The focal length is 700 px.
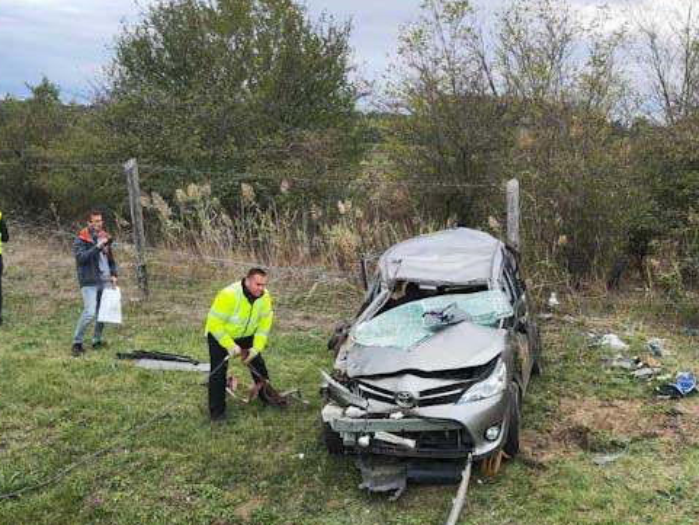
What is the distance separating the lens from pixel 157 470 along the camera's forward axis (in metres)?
5.37

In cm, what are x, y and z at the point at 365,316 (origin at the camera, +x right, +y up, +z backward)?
(16, -46, -605)

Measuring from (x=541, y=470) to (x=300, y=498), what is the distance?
1715 millimetres

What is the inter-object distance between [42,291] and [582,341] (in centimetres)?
830

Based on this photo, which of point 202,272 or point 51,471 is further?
point 202,272

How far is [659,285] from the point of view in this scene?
9.49m

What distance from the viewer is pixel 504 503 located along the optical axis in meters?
4.48

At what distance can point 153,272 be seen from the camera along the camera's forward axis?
40.8 ft

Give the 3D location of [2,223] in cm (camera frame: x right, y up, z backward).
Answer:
(-432, 49, -984)

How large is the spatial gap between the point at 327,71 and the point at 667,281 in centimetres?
1072

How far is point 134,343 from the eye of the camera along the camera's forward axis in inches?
341

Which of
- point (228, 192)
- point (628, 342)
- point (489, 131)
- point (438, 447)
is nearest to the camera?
point (438, 447)

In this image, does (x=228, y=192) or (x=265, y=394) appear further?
(x=228, y=192)

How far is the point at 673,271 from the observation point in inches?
353

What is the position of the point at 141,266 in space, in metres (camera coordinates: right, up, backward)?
(-3.01, -0.08, -11.15)

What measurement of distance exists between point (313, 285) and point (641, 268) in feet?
17.2

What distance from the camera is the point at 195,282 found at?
1186 cm

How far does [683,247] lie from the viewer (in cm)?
950

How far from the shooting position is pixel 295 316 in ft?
32.6

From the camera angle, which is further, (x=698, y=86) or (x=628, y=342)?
(x=698, y=86)

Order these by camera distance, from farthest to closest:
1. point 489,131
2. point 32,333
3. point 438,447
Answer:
point 489,131, point 32,333, point 438,447

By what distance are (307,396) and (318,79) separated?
12079 mm

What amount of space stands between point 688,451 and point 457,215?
7.79 meters
